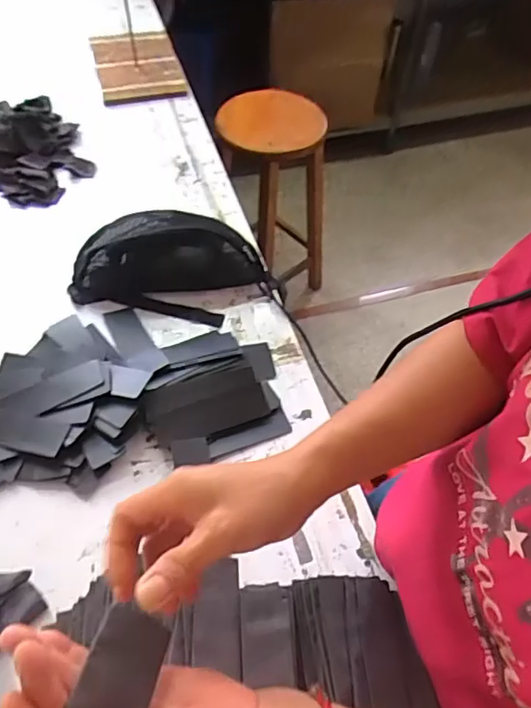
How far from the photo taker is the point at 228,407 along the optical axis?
724mm

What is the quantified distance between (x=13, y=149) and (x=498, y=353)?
94.5cm

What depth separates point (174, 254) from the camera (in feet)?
2.767

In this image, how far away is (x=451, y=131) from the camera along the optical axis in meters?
2.430

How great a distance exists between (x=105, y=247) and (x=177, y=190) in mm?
268

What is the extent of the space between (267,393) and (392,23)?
72.48 inches

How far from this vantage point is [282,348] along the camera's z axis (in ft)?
2.675

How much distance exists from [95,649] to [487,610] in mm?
229

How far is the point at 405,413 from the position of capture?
1.267ft

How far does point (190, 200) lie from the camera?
3.344ft

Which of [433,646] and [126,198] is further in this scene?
[126,198]

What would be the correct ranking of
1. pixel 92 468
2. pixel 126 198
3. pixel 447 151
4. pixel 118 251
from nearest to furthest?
pixel 92 468
pixel 118 251
pixel 126 198
pixel 447 151

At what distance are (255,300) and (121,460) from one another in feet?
1.067

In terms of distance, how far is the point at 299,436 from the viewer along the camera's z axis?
728 millimetres

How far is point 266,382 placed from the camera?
76.0cm

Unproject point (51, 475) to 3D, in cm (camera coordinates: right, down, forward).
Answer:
(-26.2, 14.8, 67.7)

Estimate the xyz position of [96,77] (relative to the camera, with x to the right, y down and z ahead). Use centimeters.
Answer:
(-36.9, -60.6, 121.0)

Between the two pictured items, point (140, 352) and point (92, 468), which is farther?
point (140, 352)

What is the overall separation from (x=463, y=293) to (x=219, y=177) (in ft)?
3.901

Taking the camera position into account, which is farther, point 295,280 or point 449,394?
point 295,280

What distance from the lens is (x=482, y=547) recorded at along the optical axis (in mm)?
343

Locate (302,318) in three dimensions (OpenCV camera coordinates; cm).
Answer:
(12.1, -11.6, 180.2)

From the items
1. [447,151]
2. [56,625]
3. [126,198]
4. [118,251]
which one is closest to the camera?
[56,625]
